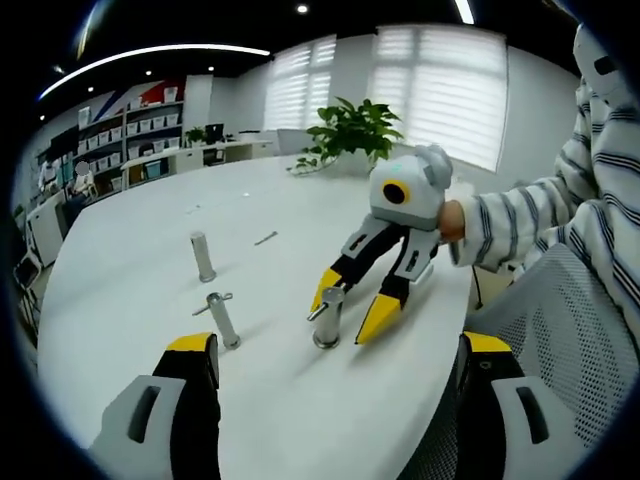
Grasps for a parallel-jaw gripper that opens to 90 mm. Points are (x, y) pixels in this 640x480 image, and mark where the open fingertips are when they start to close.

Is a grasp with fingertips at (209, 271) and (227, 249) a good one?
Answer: No

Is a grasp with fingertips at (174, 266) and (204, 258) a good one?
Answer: No

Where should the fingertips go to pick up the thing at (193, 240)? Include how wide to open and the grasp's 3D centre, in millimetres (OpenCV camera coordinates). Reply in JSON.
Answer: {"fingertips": [[187, 260], [217, 252]], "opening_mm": 43, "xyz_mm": [-166, 15, 231]}

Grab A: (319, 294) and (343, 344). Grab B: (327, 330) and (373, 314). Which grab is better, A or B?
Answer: A

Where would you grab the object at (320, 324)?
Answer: [[299, 314], [351, 321]]

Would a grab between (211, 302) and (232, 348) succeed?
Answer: Yes

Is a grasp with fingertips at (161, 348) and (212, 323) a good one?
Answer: No

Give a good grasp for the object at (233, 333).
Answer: [[193, 333], [246, 309]]

